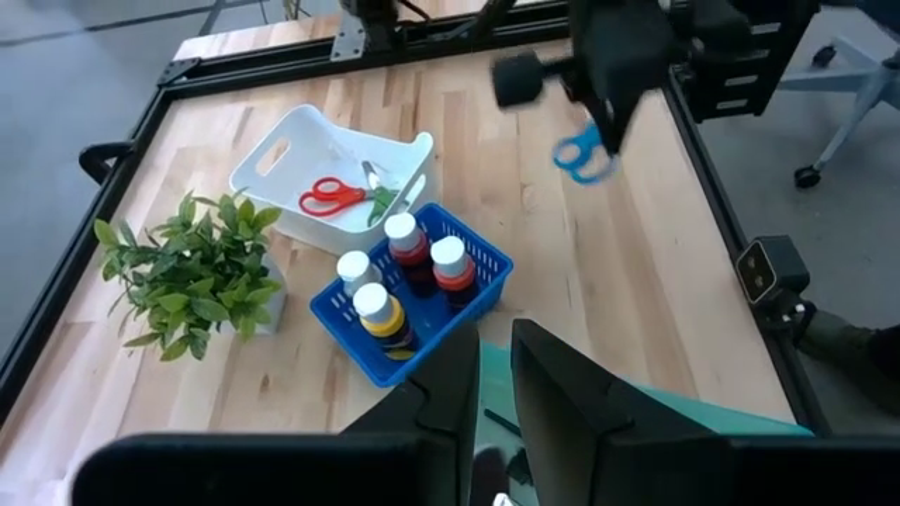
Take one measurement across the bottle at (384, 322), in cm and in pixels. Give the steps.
Physical size: about 3.1 cm
Edges: (369, 331), (403, 312)
Apparent size = sqrt((403 - 369)^2 + (331 - 312)^2) = 39 px
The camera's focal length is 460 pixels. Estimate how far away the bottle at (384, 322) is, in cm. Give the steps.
Depth = focal length * physical size / apparent size = 460 * 3.1 / 39 = 36.6 cm
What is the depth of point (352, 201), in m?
0.521
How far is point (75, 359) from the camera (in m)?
0.486
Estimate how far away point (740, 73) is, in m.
0.676
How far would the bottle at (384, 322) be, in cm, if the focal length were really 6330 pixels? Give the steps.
Depth = focal length * physical size / apparent size = 6330 * 3.1 / 39 = 503.2 cm
